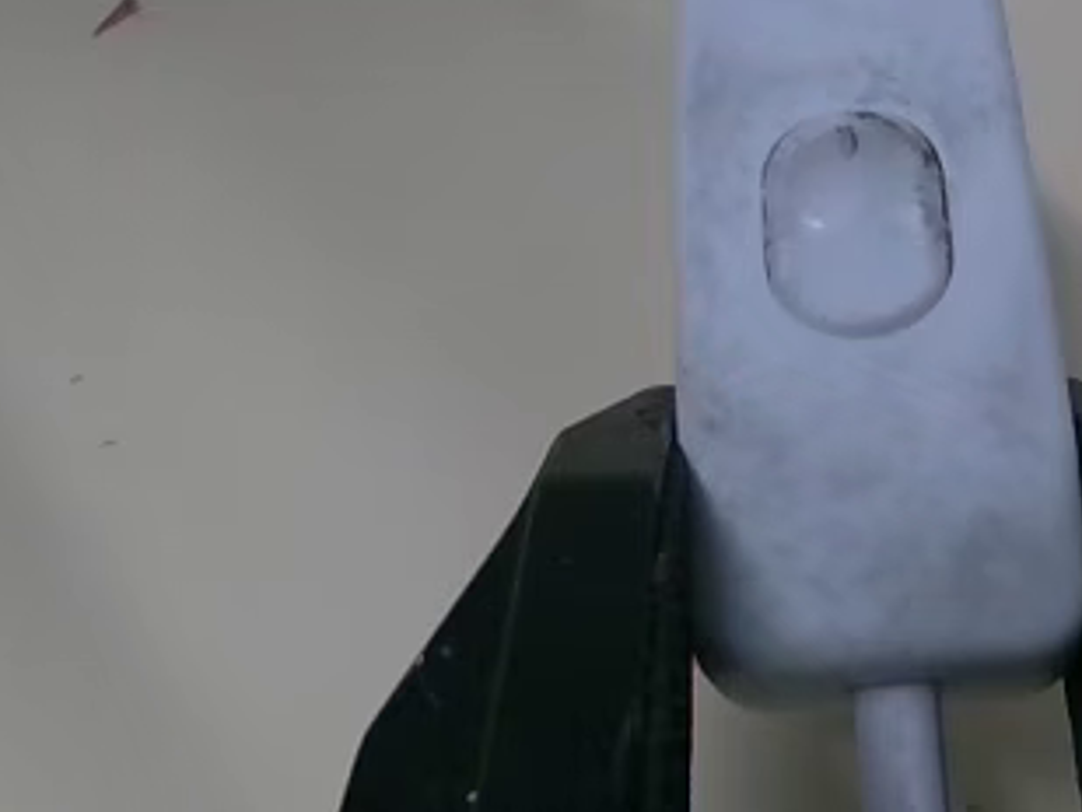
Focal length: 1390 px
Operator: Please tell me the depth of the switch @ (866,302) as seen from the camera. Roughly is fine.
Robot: Close to 9 centimetres.
